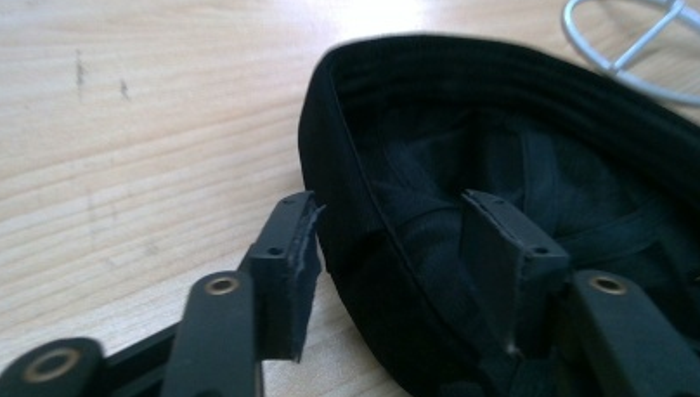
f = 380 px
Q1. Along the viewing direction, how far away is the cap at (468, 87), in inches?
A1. Around 7.8 in.

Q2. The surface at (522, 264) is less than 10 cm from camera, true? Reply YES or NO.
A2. YES

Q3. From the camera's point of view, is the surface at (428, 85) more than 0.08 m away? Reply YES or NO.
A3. YES

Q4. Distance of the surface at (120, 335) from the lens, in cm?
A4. It's about 13.8 cm away.

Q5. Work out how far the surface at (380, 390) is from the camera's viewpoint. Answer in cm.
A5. 13.7 cm or so.

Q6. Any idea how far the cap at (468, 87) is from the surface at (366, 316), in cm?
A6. I'd say 14.0 cm.

